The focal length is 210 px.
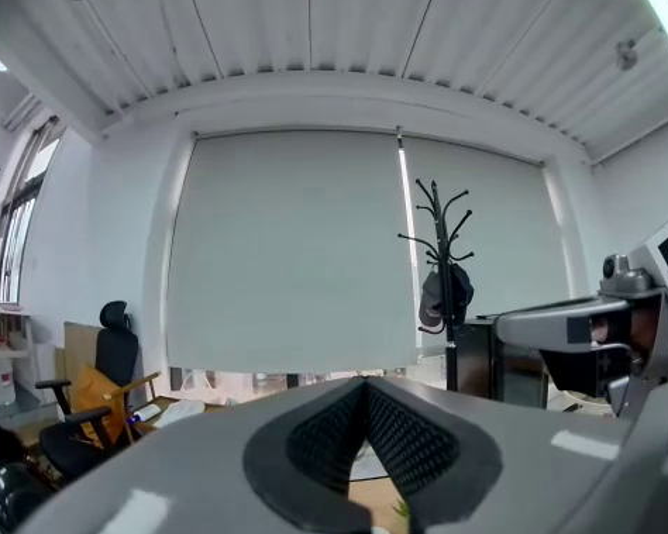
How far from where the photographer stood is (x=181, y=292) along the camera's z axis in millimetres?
1406

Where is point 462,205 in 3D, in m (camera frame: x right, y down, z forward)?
(1.054, -0.530, 1.533)

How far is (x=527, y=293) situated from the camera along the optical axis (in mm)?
1384

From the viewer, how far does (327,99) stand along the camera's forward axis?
1.47 metres

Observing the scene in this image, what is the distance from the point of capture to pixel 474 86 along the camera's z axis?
1342mm

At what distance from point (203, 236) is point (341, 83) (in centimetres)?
156.1

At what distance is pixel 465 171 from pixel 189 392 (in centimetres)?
276.4

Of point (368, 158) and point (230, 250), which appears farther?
point (368, 158)

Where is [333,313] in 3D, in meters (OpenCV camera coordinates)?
(-0.008, 0.304, 1.376)

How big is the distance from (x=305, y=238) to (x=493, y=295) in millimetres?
1513

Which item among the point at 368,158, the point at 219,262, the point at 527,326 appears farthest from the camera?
the point at 368,158

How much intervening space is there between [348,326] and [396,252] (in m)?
0.61

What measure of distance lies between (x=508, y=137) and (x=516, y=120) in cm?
20.2

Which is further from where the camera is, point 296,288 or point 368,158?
point 368,158

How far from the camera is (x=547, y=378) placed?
0.68 metres

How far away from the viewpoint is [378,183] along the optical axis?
1561 mm

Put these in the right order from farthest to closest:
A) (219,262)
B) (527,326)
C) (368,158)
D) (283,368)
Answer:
(368,158) > (219,262) > (283,368) > (527,326)

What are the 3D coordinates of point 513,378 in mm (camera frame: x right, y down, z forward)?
(793, 509, 684)

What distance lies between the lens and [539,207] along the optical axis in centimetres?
155.6

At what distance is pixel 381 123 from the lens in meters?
1.61

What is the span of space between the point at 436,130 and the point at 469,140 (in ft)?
1.25

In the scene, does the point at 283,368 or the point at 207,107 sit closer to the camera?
the point at 283,368

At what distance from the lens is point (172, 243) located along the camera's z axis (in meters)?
1.48
